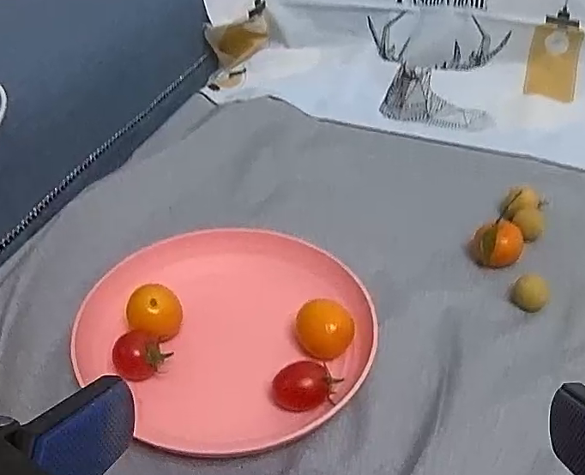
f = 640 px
<question>The spot at (134,322) is how far from the camera?
a: 0.820 m b: 0.412 m</question>
<answer>b</answer>
<question>The spot at (396,120) is how far from the camera?
a: 1.003 m b: 0.666 m</question>
<answer>b</answer>
<question>The spot at (101,56) is how far from the camera?
a: 0.297 m b: 0.562 m</question>
<answer>b</answer>
<question>The spot at (319,63) is how far from the camera?
a: 1.233 m b: 0.758 m</question>
<answer>b</answer>
